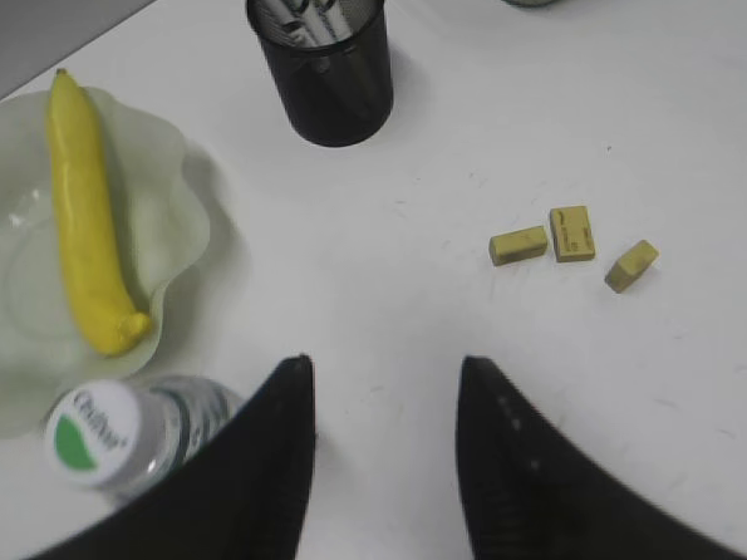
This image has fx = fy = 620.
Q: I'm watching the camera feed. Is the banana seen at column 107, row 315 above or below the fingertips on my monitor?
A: Above
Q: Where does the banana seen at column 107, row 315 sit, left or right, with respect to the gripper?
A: Left
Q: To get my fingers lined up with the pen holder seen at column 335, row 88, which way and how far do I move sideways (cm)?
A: 2.6 centimetres to the left
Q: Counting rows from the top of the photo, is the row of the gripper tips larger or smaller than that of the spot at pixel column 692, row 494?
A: Smaller
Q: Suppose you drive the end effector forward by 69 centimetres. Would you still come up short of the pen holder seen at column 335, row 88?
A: No
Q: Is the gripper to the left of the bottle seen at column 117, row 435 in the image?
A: No
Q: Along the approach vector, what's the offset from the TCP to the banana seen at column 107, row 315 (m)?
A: 0.205 metres
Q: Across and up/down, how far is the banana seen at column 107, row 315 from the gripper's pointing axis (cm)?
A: 15.0 centimetres to the left; 8.9 centimetres down
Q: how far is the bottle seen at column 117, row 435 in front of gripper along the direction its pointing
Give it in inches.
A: 2.2 inches
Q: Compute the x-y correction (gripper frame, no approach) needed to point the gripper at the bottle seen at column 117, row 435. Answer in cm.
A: 8.0 centimetres to the left; 4.9 centimetres down
